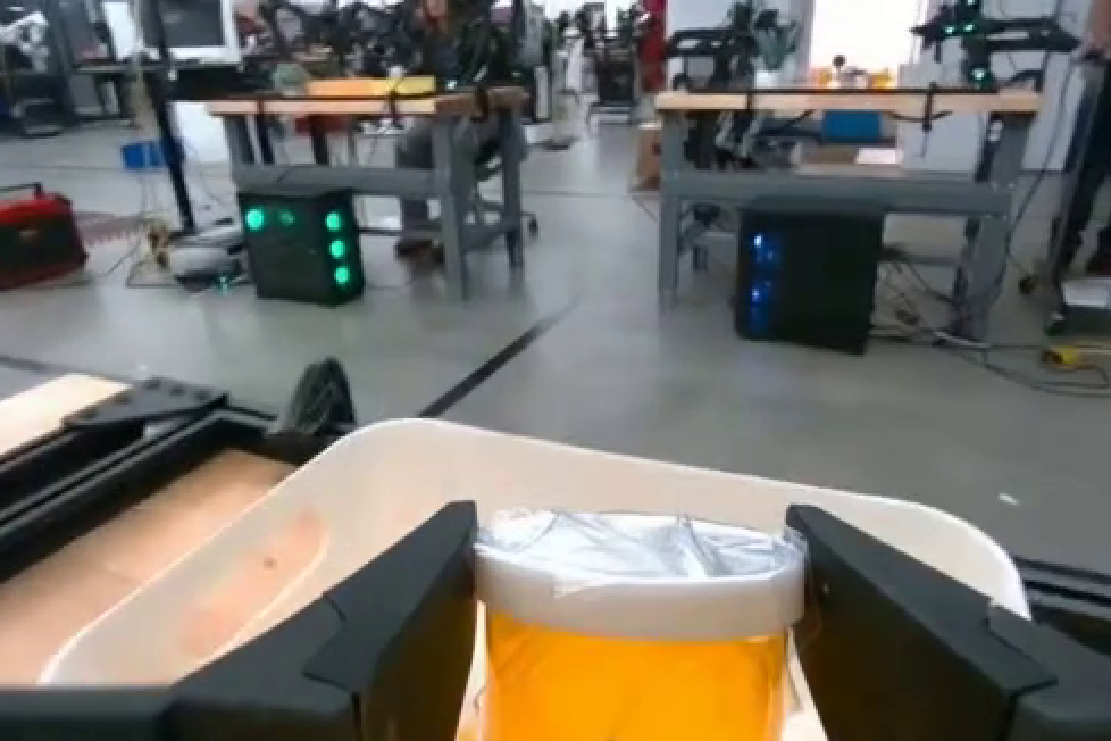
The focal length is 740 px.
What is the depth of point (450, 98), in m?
2.739
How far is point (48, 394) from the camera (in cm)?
48.5
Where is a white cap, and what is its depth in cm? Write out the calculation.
Pixel: (596, 576)
Opposite edges: (475, 565), (804, 588)
Span in the image = sqrt((804 - 475)**2 + (588 - 565)**2) = 330 px
Actual span ~ 4.1 cm
Distance = focal length * actual span / span in the image = 740 * 4.1 / 330 = 9.2 cm
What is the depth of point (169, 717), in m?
0.039
